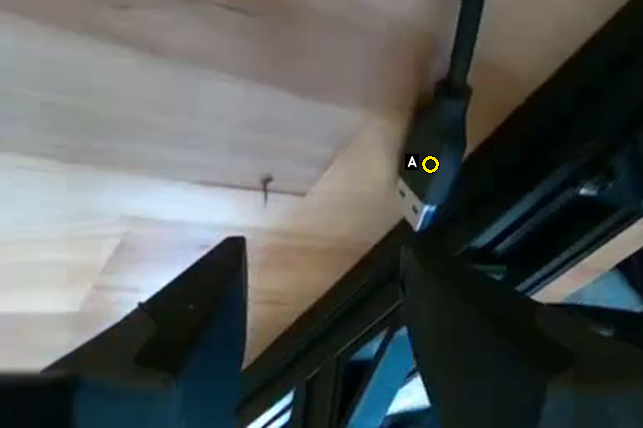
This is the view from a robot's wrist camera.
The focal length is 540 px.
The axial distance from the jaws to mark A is 3.4 cm.
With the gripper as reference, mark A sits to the right.
